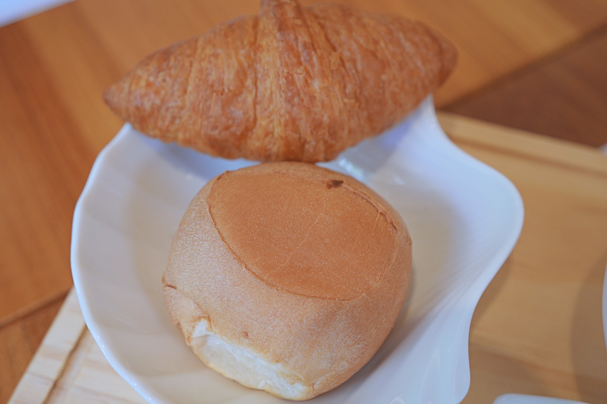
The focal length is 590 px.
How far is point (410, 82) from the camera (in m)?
0.262
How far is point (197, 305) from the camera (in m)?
0.205
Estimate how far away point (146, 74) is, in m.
0.250
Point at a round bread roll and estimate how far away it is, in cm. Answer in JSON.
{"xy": [286, 277], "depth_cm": 19.5}
